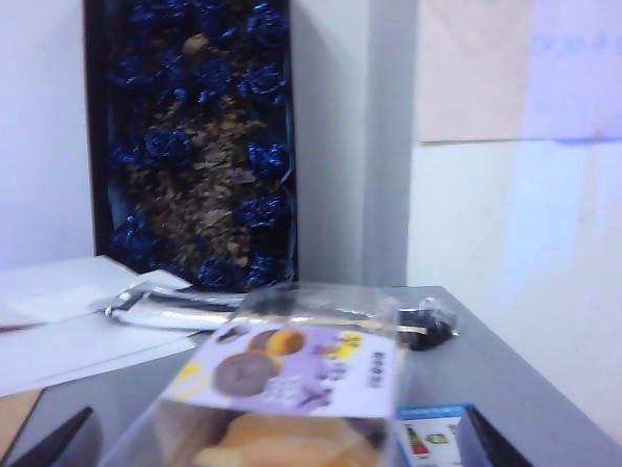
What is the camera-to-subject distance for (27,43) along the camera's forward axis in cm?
57.3

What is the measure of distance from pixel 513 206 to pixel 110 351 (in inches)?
16.11

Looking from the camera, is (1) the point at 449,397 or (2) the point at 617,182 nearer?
(1) the point at 449,397

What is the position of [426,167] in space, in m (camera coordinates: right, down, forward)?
(0.117, -0.066, 0.475)

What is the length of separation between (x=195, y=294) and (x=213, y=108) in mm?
269

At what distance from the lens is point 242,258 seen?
514mm

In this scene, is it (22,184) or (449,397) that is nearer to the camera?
(449,397)

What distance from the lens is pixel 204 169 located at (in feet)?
1.728

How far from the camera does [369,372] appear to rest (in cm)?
12.9

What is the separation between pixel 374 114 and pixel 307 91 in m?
0.097

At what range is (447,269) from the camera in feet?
1.661

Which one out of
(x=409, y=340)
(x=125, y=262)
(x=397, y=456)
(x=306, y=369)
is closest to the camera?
(x=306, y=369)

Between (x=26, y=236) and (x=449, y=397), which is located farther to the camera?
(x=26, y=236)

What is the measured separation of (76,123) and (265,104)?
0.823 feet

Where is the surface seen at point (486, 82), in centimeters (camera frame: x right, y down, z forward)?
(17.3, -14.9, 46.1)

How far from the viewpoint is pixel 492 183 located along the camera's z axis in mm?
488

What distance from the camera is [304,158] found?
25.42 inches

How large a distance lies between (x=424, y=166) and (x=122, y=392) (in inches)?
13.67

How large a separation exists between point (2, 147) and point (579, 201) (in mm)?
681

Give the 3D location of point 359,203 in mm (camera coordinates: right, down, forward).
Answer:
(70, -43, 670)

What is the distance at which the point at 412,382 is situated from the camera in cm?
24.8

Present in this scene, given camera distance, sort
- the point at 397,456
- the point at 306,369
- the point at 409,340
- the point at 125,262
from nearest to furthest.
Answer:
the point at 306,369
the point at 397,456
the point at 409,340
the point at 125,262

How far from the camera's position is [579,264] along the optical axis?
20.74 inches
